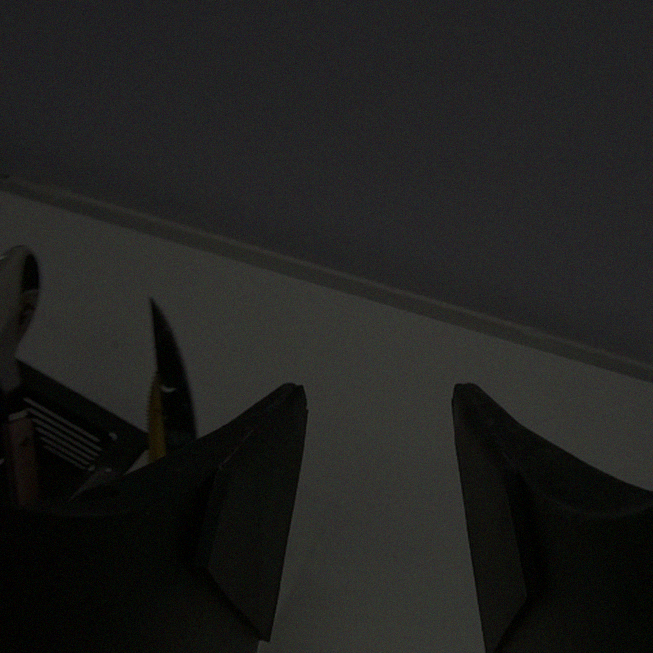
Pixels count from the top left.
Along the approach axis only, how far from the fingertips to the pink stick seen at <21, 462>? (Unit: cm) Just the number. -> 4.7
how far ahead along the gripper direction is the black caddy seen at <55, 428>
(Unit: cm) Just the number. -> 7.2
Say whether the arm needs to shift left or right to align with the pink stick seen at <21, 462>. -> left
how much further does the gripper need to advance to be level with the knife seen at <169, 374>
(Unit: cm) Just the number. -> 6.5
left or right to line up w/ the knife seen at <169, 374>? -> left
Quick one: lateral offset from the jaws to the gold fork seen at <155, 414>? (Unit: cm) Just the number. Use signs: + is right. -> -10.9
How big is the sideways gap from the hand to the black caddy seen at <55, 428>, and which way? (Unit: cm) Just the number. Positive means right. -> -19.6
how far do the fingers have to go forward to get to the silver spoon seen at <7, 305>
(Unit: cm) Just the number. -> 9.9
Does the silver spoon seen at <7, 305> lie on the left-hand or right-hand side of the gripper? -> left
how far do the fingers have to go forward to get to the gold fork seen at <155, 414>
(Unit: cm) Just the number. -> 4.8
